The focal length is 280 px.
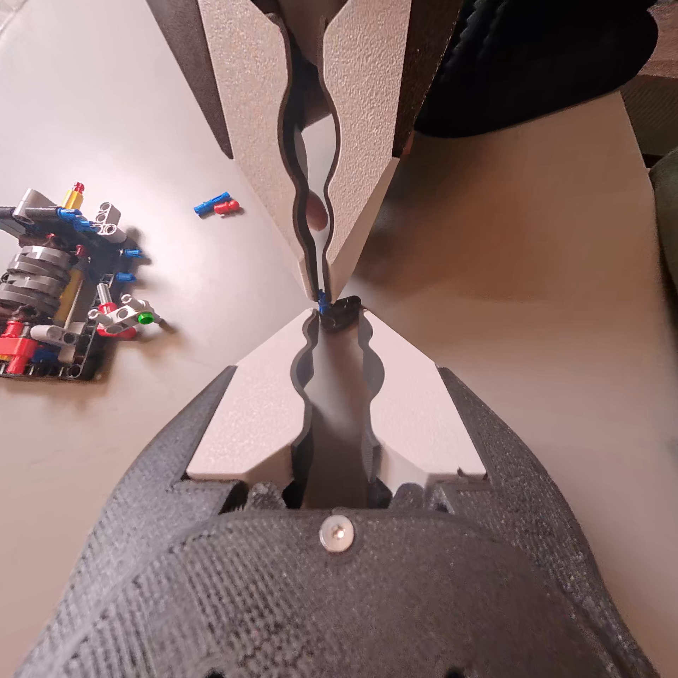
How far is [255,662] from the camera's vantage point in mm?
37

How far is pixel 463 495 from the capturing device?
60mm

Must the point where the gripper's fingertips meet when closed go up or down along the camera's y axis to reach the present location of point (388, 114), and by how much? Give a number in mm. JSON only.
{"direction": "up", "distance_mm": 58}

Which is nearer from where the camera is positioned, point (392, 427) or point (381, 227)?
point (392, 427)

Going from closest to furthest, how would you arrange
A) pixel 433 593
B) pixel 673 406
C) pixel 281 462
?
pixel 433 593
pixel 281 462
pixel 673 406

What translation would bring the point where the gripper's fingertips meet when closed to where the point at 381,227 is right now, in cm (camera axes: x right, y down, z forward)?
(2.6, -5.4, 2.0)

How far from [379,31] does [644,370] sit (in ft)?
0.609

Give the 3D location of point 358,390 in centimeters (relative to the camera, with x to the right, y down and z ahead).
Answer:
(1.0, 2.7, 14.6)

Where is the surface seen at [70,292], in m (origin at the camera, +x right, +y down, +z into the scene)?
(-0.150, -0.026, 0.159)

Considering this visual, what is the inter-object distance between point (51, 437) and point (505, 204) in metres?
0.283

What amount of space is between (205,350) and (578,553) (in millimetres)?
160

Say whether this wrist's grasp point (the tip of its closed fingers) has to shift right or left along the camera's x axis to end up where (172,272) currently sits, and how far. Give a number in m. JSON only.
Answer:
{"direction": "left", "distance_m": 0.099}

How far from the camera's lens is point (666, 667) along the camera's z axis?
4.34 inches

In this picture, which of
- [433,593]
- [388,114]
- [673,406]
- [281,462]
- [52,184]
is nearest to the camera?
[433,593]

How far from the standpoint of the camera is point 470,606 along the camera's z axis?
4.2cm

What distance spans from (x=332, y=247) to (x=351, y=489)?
11.0 cm

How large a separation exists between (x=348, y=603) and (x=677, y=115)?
1.495 feet

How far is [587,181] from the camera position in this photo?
175 millimetres

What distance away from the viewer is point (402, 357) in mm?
100

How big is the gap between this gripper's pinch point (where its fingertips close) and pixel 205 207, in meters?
0.109

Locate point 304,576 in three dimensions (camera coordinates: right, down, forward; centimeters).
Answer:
(-0.5, 3.8, 4.5)

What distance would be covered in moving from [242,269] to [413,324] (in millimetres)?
104

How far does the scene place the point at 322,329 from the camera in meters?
0.156

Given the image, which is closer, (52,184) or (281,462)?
(281,462)

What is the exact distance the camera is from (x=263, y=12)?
8.9 centimetres

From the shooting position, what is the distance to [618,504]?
127mm
